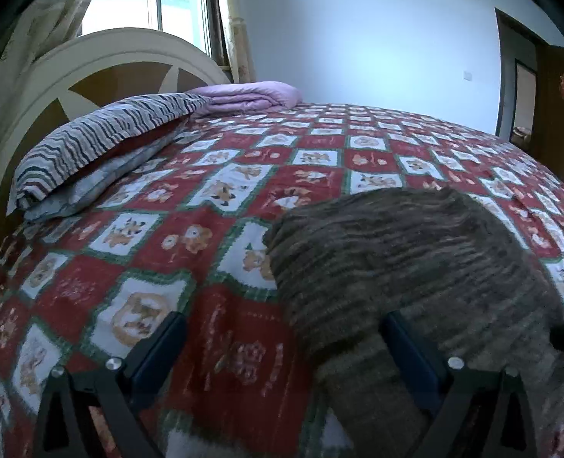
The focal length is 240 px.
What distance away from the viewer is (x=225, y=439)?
0.077 meters

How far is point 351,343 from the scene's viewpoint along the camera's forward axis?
87 millimetres

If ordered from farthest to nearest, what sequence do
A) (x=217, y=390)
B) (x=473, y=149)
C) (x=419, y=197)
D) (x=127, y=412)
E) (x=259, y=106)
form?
1. (x=259, y=106)
2. (x=473, y=149)
3. (x=419, y=197)
4. (x=217, y=390)
5. (x=127, y=412)

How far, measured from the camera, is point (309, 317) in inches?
4.05

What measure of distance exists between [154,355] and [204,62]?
1476mm

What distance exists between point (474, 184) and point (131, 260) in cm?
50.8

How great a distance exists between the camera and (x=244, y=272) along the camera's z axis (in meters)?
0.172

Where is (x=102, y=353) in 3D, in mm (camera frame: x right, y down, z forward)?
(-124, 82, 108)

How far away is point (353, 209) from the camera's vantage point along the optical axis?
15.2cm

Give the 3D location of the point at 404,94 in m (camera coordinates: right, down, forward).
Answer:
(1.065, -1.219, 1.627)

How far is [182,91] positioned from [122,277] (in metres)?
1.154

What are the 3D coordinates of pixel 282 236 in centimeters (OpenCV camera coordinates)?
(0.0, 0.5, 14.3)

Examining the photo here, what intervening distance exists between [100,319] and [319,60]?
220.4 cm

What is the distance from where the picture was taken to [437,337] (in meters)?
0.086

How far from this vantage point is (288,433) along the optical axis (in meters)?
0.082

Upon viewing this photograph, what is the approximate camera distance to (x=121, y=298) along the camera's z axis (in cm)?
14.8

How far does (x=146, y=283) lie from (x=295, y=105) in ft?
3.484

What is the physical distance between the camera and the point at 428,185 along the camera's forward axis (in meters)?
0.287

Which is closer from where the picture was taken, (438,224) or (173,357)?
(173,357)

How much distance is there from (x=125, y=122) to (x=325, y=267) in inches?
19.74

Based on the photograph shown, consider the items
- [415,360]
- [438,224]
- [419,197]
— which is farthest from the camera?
[419,197]

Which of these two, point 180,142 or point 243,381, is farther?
point 180,142

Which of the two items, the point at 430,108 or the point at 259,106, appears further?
the point at 430,108
